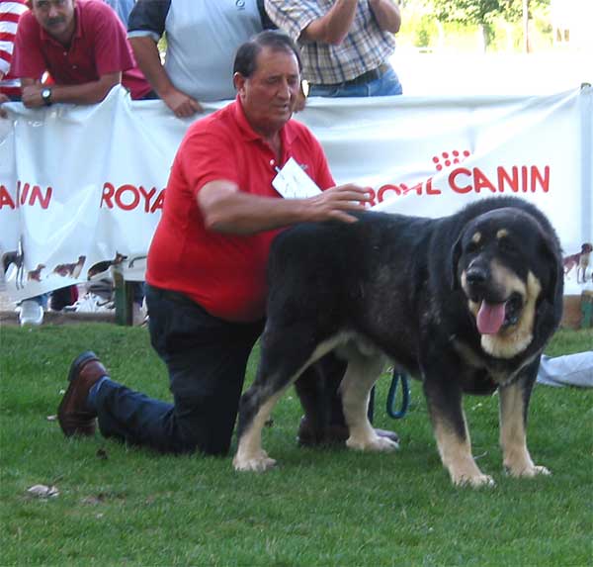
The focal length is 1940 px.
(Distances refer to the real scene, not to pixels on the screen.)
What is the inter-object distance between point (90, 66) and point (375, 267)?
5.45 metres

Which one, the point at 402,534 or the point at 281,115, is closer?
the point at 402,534

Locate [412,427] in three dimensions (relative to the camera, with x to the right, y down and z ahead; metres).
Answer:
(0.57, 0.71, 9.54)

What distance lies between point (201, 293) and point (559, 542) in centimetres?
259

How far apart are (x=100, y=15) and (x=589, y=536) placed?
709 centimetres

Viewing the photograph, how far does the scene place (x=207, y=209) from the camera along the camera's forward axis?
26.1 ft

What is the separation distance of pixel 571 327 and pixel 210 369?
15.2 ft

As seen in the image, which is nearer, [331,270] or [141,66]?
[331,270]

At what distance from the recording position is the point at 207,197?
7.97 m

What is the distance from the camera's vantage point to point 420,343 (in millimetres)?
7766

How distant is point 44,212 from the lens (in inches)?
522

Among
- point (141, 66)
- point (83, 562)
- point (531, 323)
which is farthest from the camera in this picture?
point (141, 66)

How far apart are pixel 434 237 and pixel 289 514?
1.38 m

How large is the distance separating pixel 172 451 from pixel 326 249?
1239 mm

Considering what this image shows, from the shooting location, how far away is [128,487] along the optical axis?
7.68 metres

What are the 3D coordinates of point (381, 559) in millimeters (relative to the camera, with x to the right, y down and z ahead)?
(276, 889, 6242)

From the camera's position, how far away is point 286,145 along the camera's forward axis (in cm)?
858

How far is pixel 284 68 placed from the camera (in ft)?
26.7

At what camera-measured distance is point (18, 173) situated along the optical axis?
13.3 m

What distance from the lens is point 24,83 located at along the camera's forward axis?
43.1ft

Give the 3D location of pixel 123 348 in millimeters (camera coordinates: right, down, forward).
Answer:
(-1076, 405, 12019)

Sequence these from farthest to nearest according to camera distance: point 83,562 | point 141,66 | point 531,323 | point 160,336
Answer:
point 141,66 > point 160,336 > point 531,323 > point 83,562
